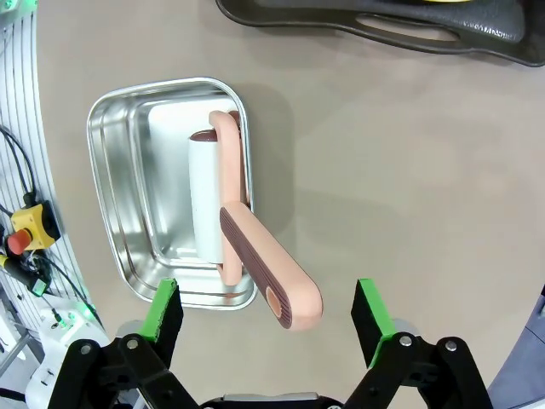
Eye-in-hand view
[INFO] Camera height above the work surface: 25 cm
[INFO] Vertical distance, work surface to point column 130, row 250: 4 cm
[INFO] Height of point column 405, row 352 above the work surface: 18 cm
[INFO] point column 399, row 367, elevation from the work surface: 19 cm
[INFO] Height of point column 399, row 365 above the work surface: 19 cm
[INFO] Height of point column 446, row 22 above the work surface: 0 cm
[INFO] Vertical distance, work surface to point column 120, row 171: 3 cm
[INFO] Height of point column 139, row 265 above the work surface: 3 cm
